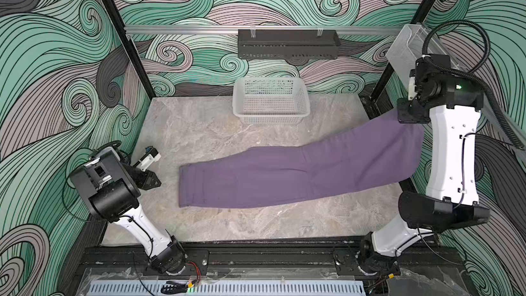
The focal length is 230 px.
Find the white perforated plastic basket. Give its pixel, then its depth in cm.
(255, 100), 121.9 cm
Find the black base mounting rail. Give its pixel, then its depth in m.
(97, 263), 0.759 m
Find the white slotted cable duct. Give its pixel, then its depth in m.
(136, 289), 0.706 m
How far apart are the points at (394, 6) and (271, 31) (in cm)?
48.7
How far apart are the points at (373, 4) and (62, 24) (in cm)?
107.4
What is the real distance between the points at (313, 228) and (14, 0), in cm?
106.5
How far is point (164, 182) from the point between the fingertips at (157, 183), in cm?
2.9
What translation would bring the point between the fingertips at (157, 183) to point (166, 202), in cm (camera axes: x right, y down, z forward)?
4.2, 7.0, -1.8
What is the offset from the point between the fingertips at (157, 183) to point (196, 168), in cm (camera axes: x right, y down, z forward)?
14.1, -4.5, 4.3
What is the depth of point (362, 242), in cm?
68.4
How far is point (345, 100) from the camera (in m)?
1.221
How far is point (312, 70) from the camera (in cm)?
116.4
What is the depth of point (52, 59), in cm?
65.7
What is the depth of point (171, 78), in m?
1.193
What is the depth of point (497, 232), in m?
0.653
